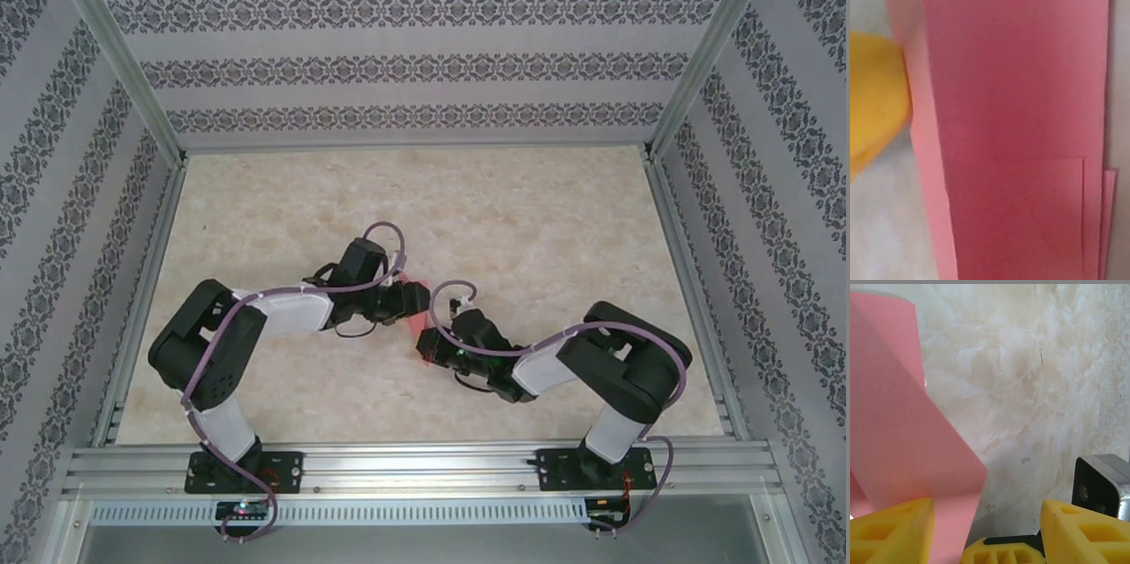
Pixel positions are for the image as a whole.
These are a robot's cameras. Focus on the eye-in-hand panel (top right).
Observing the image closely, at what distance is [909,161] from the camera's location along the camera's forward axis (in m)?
0.138

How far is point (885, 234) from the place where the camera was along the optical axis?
14.2cm

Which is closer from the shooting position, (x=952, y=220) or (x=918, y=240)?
(x=952, y=220)

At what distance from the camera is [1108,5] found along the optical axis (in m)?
0.095

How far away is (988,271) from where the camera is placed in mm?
96

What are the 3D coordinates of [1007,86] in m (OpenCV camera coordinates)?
(0.003, -0.011, 0.099)

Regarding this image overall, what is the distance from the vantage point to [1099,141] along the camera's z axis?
9.1 cm

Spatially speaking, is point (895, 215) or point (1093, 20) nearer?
point (1093, 20)

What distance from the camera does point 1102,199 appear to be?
8.9cm

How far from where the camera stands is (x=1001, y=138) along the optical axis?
9.9 cm

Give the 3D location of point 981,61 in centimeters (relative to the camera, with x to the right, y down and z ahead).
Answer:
(-0.2, -1.6, 10.1)

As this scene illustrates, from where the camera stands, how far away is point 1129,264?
85 mm

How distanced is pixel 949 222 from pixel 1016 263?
16mm

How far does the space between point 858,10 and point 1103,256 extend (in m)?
0.127

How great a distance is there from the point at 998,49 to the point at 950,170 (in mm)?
26

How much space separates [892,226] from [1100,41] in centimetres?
8.0

